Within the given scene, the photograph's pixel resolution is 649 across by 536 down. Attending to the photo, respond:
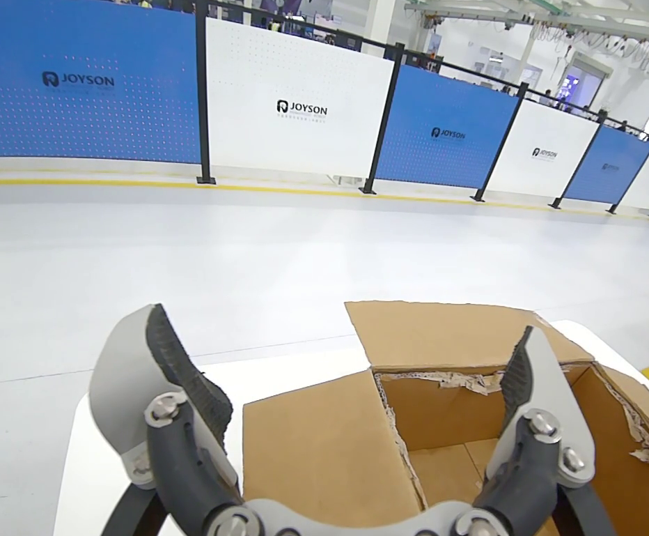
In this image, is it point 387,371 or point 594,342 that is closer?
point 387,371

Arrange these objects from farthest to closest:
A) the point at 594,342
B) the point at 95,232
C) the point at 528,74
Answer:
the point at 528,74, the point at 95,232, the point at 594,342

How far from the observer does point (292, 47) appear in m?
2.483

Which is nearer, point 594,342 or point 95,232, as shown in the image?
point 594,342

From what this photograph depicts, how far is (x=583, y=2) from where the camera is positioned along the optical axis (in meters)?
5.405

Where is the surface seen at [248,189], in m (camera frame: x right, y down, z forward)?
(-0.597, -0.614, 2.790)

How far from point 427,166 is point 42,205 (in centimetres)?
298.5

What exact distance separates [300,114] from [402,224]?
45.43 inches

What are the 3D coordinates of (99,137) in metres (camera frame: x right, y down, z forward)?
(-1.490, -0.858, 2.392)

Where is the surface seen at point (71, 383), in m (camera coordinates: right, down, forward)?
(-0.841, 0.378, 1.098)

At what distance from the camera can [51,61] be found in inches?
83.11

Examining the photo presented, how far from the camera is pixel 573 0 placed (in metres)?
5.468

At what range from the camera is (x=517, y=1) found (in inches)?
225.71

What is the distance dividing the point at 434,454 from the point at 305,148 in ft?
9.090

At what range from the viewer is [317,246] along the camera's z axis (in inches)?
86.60

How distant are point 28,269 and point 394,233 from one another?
216.4cm

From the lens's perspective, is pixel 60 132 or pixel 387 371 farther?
pixel 60 132

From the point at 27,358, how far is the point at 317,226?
1741mm

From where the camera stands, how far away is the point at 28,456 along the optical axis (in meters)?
0.883

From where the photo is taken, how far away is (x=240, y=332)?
55.74 inches

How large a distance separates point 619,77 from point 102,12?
26.980 ft

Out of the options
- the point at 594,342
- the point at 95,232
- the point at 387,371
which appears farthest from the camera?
the point at 95,232

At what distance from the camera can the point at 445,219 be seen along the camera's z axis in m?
3.073
